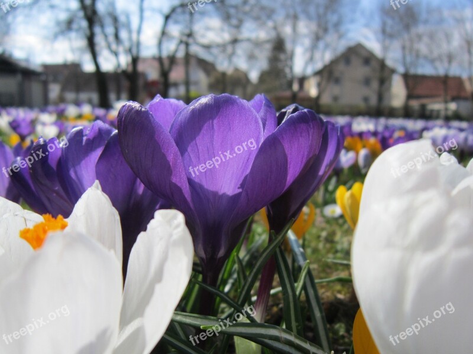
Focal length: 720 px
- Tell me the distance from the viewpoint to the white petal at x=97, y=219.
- Around 172 mm.
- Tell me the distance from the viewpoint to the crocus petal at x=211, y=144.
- Around 191 mm.
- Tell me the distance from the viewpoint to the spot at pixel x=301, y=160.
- Around 197 mm.
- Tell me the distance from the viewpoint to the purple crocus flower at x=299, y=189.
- Around 215 mm.
